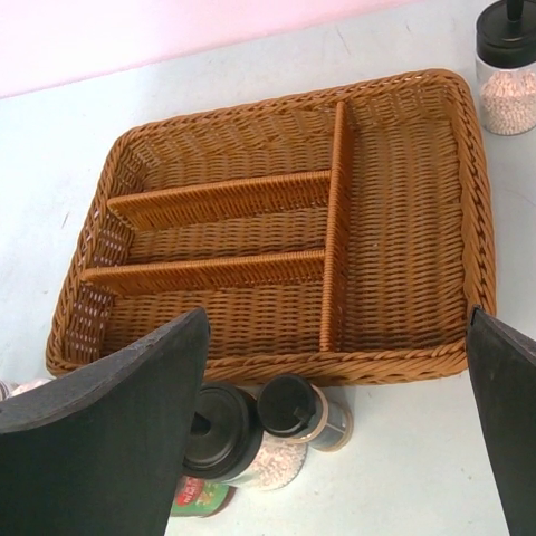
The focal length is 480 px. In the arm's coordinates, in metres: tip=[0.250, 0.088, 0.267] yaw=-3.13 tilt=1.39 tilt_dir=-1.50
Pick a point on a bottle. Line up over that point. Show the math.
Bottle: pixel (302, 418)
Where the gripper would land: (433, 442)
Offset right in the picture ≈ -0.070 m
Offset up in the picture ≈ 0.003 m
Picture right, in the arm's axes = (cos(yaw), sin(yaw)) = (cos(-3.13), sin(-3.13)) = (-1.000, -0.012)
Picture up, in the arm's axes = (-sin(yaw), cos(yaw)) = (0.012, -1.000)
Move = offset right × picture right + offset up × picture up = -0.070 × (-1.000, -0.012) + 0.003 × (0.012, -1.000) = (0.070, -0.002) m
Goal = tip + move = (0.250, 0.088) + (0.070, -0.002) = (0.320, 0.086) m
Distance to move = √(0.070² + (-0.002)²) = 0.070 m
Already lined up (within 0.02 m)? 0.070 ≥ 0.02, so no
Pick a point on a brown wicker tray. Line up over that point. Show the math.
Brown wicker tray: pixel (292, 209)
Where the gripper would land: (433, 442)
Offset right in the picture ≈ -0.122 m
Offset up in the picture ≈ 0.231 m
Picture right, in the arm's axes = (cos(yaw), sin(yaw)) = (cos(-3.13), sin(-3.13)) = (-1.000, -0.012)
Picture up, in the arm's axes = (-sin(yaw), cos(yaw)) = (0.012, -1.000)
Move = offset right × picture right + offset up × picture up = -0.122 × (-1.000, -0.012) + 0.231 × (0.012, -1.000) = (0.125, -0.230) m
Goal = tip + move = (0.250, 0.088) + (0.125, -0.230) = (0.375, -0.142) m
Distance to move = √(0.125² + (-0.230)²) = 0.262 m
Already lined up (within 0.02 m)? 0.262 ≥ 0.02, so no
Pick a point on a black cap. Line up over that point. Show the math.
Black cap: pixel (515, 34)
Where the gripper would land: (433, 442)
Offset right in the picture ≈ 0.107 m
Offset up in the picture ≈ 0.300 m
Picture right, in the arm's axes = (cos(yaw), sin(yaw)) = (cos(-3.13), sin(-3.13)) = (-1.000, -0.012)
Picture up, in the arm's axes = (-sin(yaw), cos(yaw)) = (0.012, -1.000)
Move = offset right × picture right + offset up × picture up = 0.107 × (-1.000, -0.012) + 0.300 × (0.012, -1.000) = (-0.103, -0.301) m
Goal = tip + move = (0.250, 0.088) + (-0.103, -0.301) = (0.147, -0.213) m
Distance to move = √((-0.103)² + (-0.301)²) = 0.318 m
Already lined up (within 0.02 m)? 0.318 ≥ 0.02, so no
